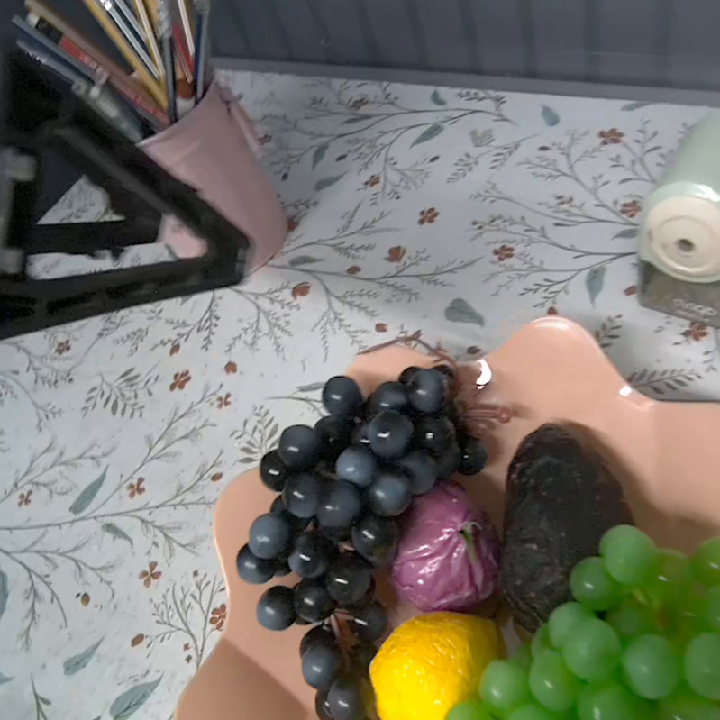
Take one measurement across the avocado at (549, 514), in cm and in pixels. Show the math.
Real size ≈ 6.6 cm
Opposite edges: (499, 577), (599, 454)
Size in the image = √((599 - 499)² + (577 - 454)²) = 159 px
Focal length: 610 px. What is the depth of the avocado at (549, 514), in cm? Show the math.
Depth = focal length × real size / size in the image = 610 × 6.6 / 159 = 25.3 cm
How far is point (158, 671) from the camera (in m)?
0.326
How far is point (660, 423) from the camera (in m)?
0.272
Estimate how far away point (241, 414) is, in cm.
40.3
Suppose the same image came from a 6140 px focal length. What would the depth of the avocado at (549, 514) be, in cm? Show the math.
Depth = focal length × real size / size in the image = 6140 × 6.6 / 159 = 254.9 cm
